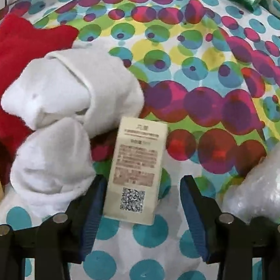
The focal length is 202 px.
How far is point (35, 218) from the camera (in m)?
0.125
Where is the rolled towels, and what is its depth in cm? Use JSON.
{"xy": [67, 112], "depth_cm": 9.4}
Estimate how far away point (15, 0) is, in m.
0.206
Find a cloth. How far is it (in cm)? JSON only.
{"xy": [14, 62], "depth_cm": 10.7}
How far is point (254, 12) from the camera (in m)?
0.208
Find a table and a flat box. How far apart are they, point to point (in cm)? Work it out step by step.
Table: pixel (140, 260), depth ≈ 11.9 cm
Flat box: pixel (136, 168), depth ≈ 11.3 cm
Difference across the image ≈ 7.1 cm
Depth difference = 11.9 − 11.3 = 0.6 cm
Distance = √(difference across the image² + depth difference²) = √(7.1² + 0.6²) = 7.1 cm
